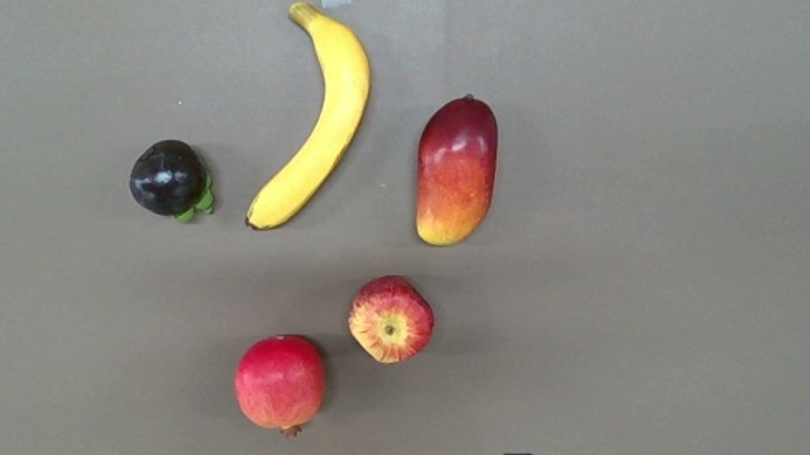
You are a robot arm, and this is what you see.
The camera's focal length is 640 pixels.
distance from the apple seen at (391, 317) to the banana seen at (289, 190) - 0.13 m
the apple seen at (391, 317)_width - 0.07 m
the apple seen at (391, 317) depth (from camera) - 0.51 m
